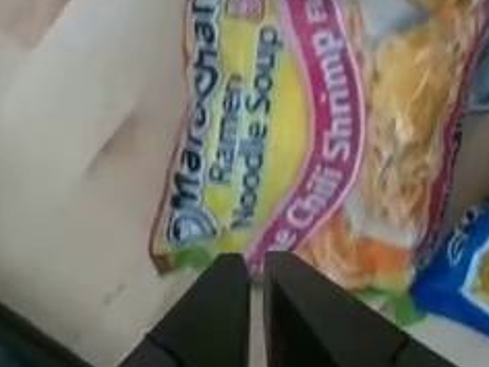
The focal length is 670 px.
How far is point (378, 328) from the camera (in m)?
0.076
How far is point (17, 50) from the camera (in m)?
0.261
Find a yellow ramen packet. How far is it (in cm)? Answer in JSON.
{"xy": [332, 38], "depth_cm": 21.4}
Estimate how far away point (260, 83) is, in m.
0.216
